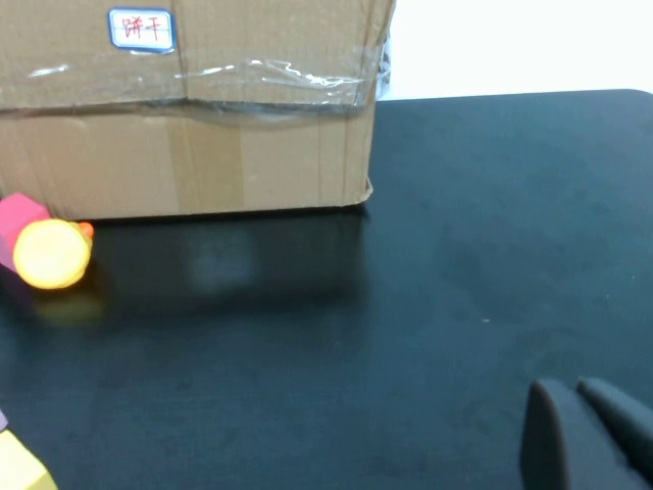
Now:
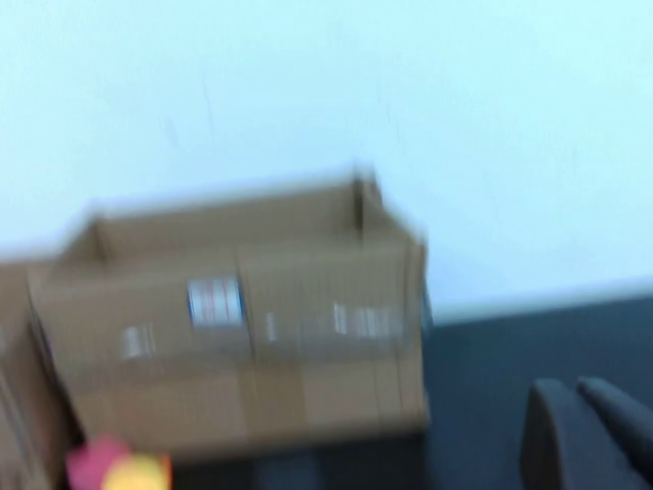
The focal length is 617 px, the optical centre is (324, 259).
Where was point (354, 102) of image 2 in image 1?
out of view
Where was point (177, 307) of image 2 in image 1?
[93, 16]
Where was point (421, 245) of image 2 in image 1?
out of view
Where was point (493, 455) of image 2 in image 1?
[428, 229]
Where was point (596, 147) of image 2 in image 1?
out of view
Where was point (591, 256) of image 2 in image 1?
[565, 46]
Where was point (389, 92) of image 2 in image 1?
out of view
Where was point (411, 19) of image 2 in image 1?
out of view
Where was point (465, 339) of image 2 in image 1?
[418, 118]
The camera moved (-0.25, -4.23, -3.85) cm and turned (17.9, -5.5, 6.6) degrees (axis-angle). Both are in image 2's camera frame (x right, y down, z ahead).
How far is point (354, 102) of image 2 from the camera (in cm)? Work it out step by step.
Same point in image 1: out of view, so can't triangulate
Estimated depth: about 60.0 cm
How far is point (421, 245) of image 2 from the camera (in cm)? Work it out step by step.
Same point in image 1: out of view, so can't triangulate
Estimated depth: about 44.4 cm
